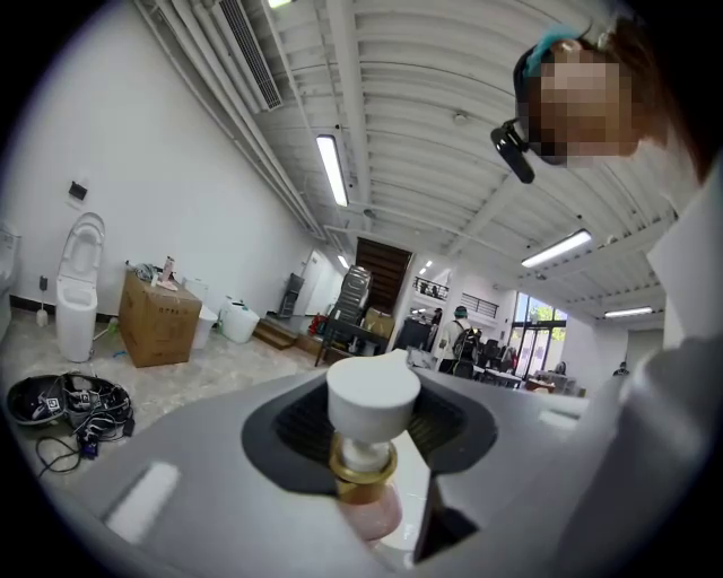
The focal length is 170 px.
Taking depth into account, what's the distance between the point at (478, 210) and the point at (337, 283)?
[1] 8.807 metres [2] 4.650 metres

2

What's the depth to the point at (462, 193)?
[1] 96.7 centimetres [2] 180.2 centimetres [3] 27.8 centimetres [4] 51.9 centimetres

2

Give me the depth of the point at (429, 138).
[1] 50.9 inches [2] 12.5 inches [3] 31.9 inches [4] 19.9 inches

1

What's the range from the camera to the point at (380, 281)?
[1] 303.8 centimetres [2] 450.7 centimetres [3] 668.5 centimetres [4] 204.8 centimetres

2

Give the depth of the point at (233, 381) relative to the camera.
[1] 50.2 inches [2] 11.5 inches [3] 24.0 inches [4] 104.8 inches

1

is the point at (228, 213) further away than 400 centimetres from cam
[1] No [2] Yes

1

